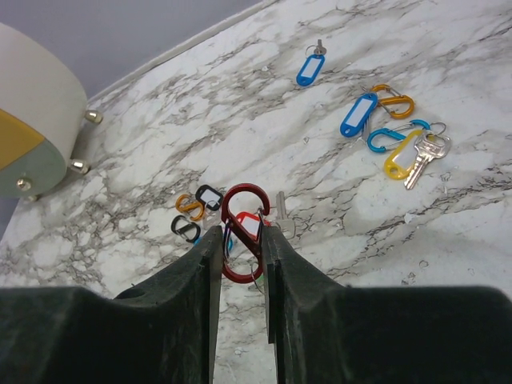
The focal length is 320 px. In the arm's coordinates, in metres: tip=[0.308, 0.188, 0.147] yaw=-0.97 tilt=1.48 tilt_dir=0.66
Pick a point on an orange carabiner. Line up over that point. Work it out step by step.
Orange carabiner: pixel (398, 99)
Where the gripper would land: (337, 296)
Gap right in the picture ≈ 0.090 m
Gap up in the picture ≈ 0.163 m
Picture right, in the arm's axes = (cos(yaw), sin(yaw)) = (cos(-0.97), sin(-0.97)) = (0.565, -0.825)
Picture up, in the arm's axes = (-sin(yaw), cos(yaw)) = (0.825, 0.565)
Move = gap right × picture right + gap up × picture up = 0.090 × (0.565, -0.825) + 0.163 × (0.825, 0.565) = (0.185, 0.018) m
Target = tip + move = (0.308, 0.188) + (0.185, 0.018) = (0.493, 0.206) m
Distance to move = √(0.185² + 0.018²) = 0.186 m
Lined up to begin with (within 0.02 m)? 0.186 ≥ 0.02, so no
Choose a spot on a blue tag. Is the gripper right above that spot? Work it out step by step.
Blue tag: pixel (354, 122)
Where the gripper would land: (337, 296)
Gap right in the picture ≈ 0.047 m
Gap up in the picture ≈ 0.157 m
Picture right, in the arm's axes = (cos(yaw), sin(yaw)) = (cos(-0.97), sin(-0.97)) = (0.565, -0.825)
Picture up, in the arm's axes = (-sin(yaw), cos(yaw)) = (0.825, 0.565)
Move = gap right × picture right + gap up × picture up = 0.047 × (0.565, -0.825) + 0.157 × (0.825, 0.565) = (0.156, 0.050) m
Target = tip + move = (0.308, 0.188) + (0.156, 0.050) = (0.464, 0.238) m
Distance to move = √(0.156² + 0.050²) = 0.164 m
Lined up (within 0.02 m)? 0.164 ≥ 0.02, so no
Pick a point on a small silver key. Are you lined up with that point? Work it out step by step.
Small silver key: pixel (286, 224)
Where the gripper would land: (337, 296)
Gap right in the picture ≈ -0.036 m
Gap up in the picture ≈ 0.072 m
Picture right, in the arm's axes = (cos(yaw), sin(yaw)) = (cos(-0.97), sin(-0.97)) = (0.565, -0.825)
Picture up, in the arm's axes = (-sin(yaw), cos(yaw)) = (0.825, 0.565)
Move = gap right × picture right + gap up × picture up = -0.036 × (0.565, -0.825) + 0.072 × (0.825, 0.565) = (0.039, 0.070) m
Target = tip + move = (0.308, 0.188) + (0.039, 0.070) = (0.347, 0.258) m
Distance to move = √(0.039² + 0.070²) = 0.080 m
Lined up (within 0.02 m)? 0.080 ≥ 0.02, so no
